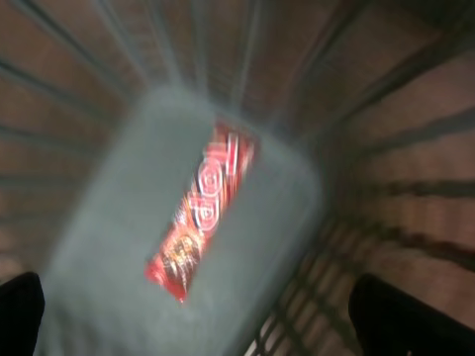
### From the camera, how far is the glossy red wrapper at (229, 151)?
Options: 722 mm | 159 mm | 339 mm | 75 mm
339 mm

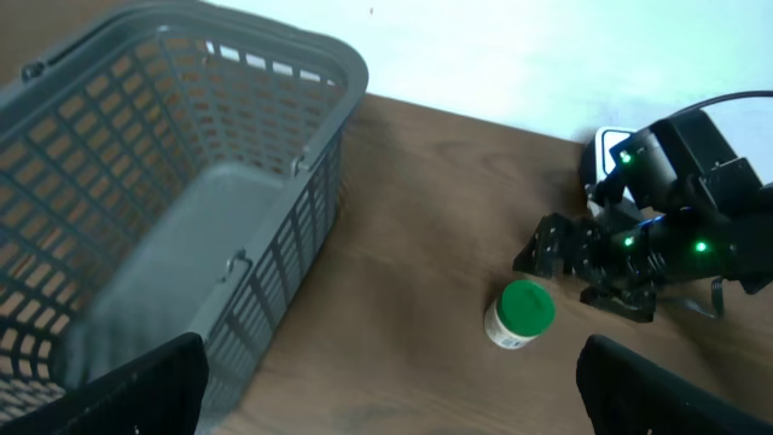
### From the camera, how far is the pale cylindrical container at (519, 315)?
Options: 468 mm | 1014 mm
468 mm

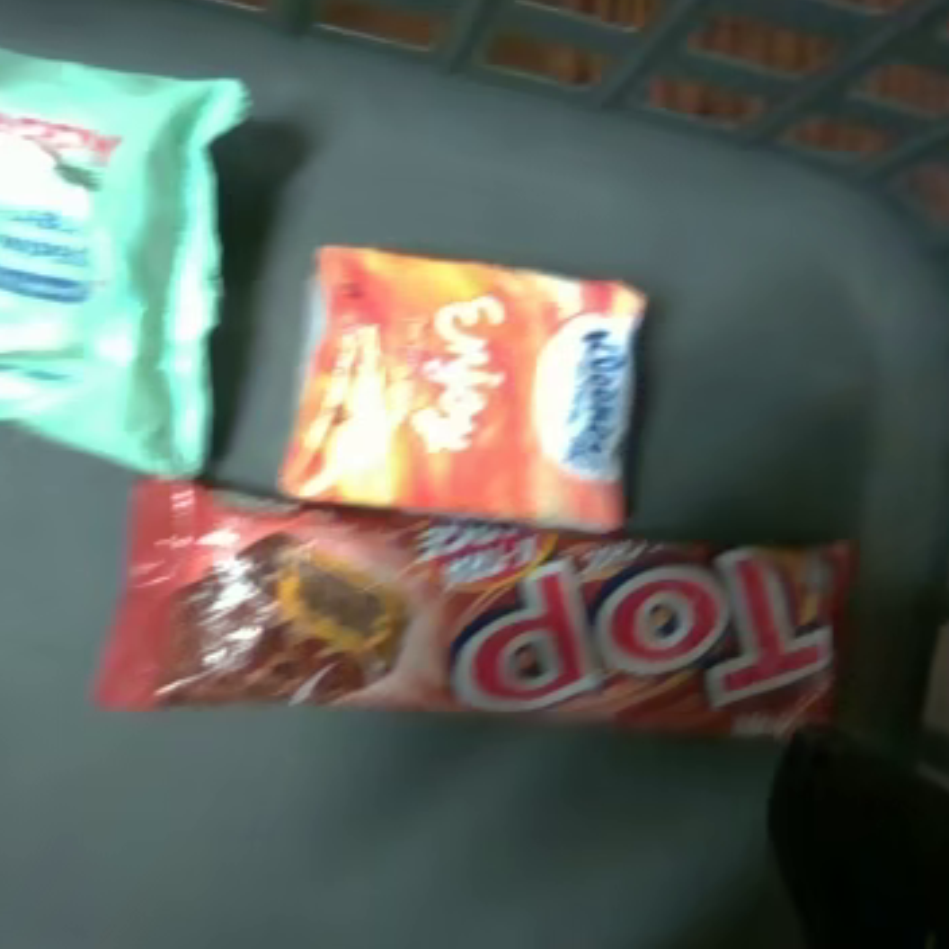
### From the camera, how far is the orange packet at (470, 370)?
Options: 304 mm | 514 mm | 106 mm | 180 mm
180 mm

